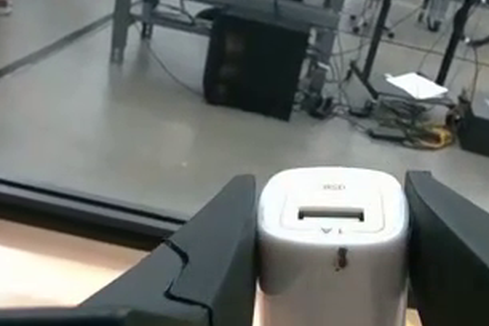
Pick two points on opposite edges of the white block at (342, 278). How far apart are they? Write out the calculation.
Real size ≈ 2.6 cm
Endpoints: (259, 278), (406, 278)
Size in pixels = 406 - 259 = 147 px
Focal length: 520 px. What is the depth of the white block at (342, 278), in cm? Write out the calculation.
Depth = focal length · real size / size in pixels = 520 · 2.6 / 147 = 9.2 cm
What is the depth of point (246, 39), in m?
2.485
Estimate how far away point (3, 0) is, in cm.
315.2
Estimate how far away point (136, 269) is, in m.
0.068
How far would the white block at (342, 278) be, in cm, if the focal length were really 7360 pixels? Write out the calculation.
Depth = focal length · real size / size in pixels = 7360 · 2.6 / 147 = 130.2 cm
